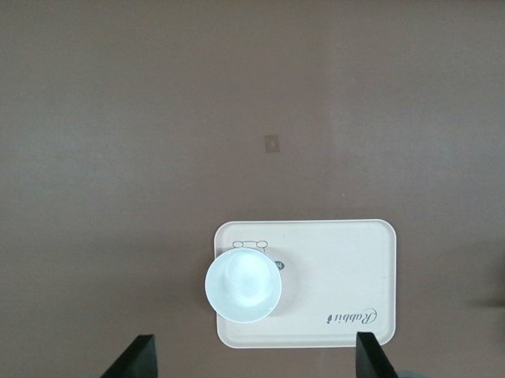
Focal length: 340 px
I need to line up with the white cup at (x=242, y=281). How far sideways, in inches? left: 2.0in
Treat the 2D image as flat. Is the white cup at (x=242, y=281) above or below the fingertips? above
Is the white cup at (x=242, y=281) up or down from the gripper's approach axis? down
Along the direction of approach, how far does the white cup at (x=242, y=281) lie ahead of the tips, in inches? 15.4in
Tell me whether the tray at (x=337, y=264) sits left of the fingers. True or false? false
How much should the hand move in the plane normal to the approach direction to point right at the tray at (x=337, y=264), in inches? right: 4.3in; down: 2.5in
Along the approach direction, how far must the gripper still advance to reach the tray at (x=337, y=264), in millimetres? 406mm
